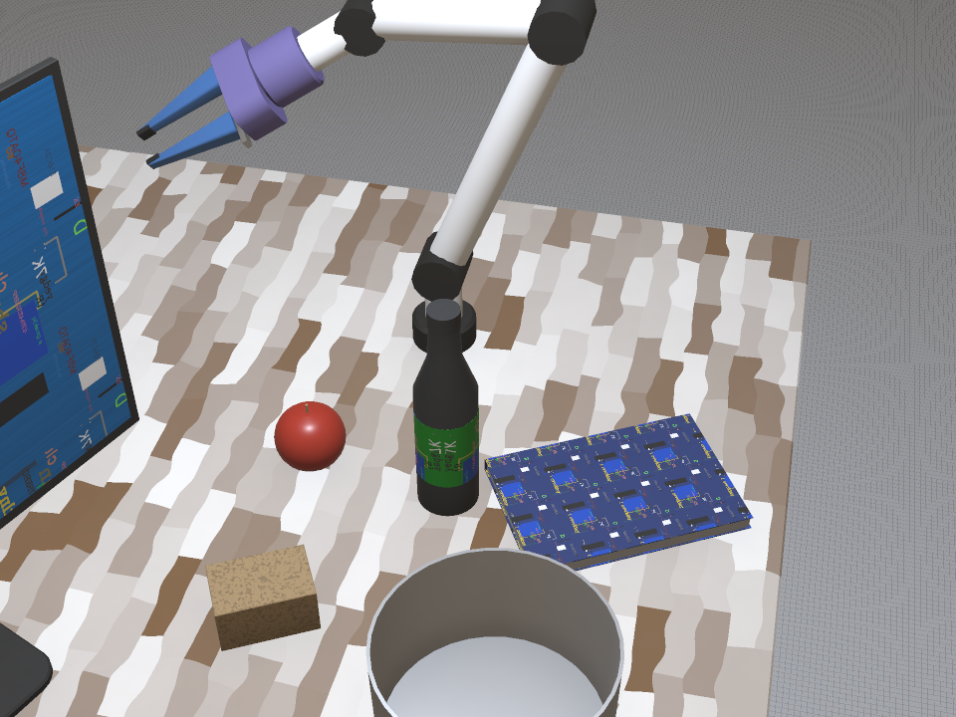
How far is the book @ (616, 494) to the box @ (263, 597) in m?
0.35 meters
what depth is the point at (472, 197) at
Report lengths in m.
1.38 meters
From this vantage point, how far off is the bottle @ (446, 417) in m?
1.26 meters
